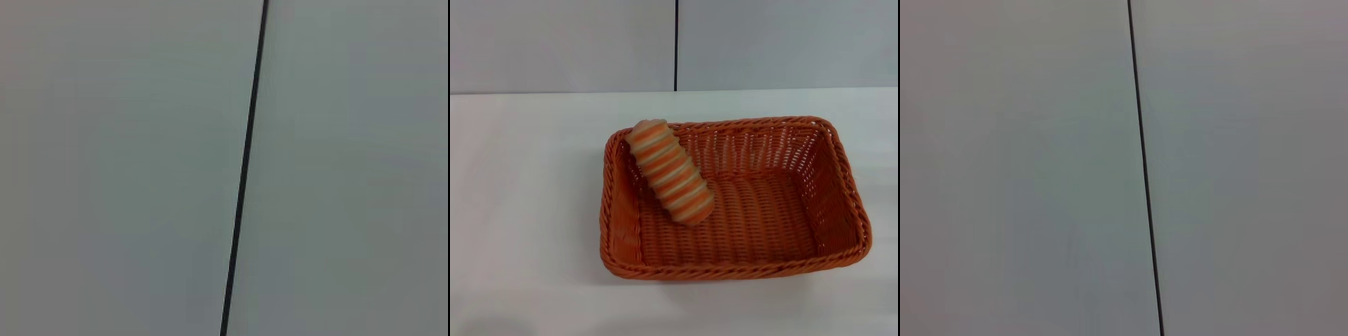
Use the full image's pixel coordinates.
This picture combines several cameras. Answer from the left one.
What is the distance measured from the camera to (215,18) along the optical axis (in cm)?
42.5

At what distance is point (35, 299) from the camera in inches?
15.00

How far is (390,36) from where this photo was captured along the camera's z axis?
0.439 metres

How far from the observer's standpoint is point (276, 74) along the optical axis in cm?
42.6

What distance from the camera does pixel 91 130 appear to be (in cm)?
40.0

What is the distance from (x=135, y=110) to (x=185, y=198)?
0.060 metres

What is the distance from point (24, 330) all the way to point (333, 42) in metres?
0.252

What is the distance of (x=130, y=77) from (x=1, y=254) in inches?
4.95

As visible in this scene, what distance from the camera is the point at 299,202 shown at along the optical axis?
1.351 feet

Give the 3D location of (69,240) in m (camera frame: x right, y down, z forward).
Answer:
(-0.088, 0.041, 0.389)

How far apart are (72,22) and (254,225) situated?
16.2 centimetres

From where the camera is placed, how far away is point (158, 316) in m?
0.390

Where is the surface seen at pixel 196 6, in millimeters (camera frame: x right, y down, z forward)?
(-17, -100, 424)

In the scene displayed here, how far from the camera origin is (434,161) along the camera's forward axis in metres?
0.425

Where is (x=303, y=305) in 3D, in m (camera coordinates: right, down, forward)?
(0.047, 0.080, 0.402)

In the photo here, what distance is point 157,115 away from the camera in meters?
0.408

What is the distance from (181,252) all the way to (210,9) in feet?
0.493

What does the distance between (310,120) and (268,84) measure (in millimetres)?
35
